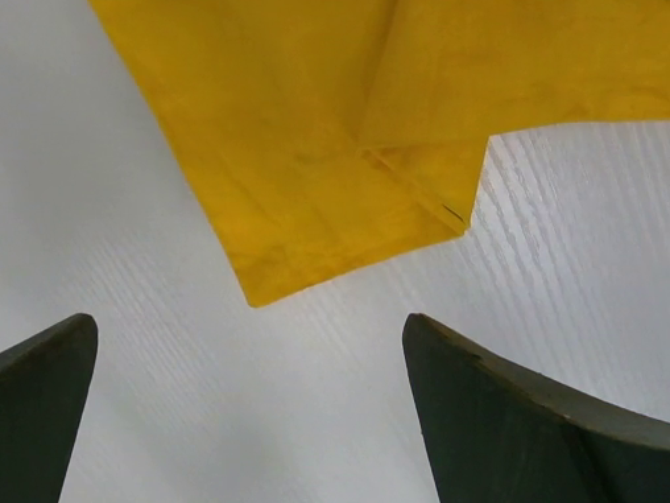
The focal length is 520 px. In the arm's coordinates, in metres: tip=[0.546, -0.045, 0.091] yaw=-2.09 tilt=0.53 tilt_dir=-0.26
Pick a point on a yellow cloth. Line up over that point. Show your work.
Yellow cloth: at (330, 73)
Going straight down, the gripper lands at: (272, 246)
Gap right in the image ≈ 0.019 m
Gap up in the image ≈ 0.066 m
Image right, in the arm's axes = (cos(yaw), sin(yaw)) = (cos(-2.09), sin(-2.09)) = (-0.496, -0.868)
Image up, in the arm's axes = (-sin(yaw), cos(yaw)) = (0.868, -0.496)
Move = gap right × image right + gap up × image up = 0.019 × (-0.496, -0.868) + 0.066 × (0.868, -0.496) = (0.048, -0.049) m
Target = tip + move = (0.546, -0.045) + (0.048, -0.049) = (0.594, -0.094) m
Length of the move = √(0.048² + (-0.049)²) = 0.069 m
Lined up before the move (within 0.02 m)? 0.069 ≥ 0.02, so no
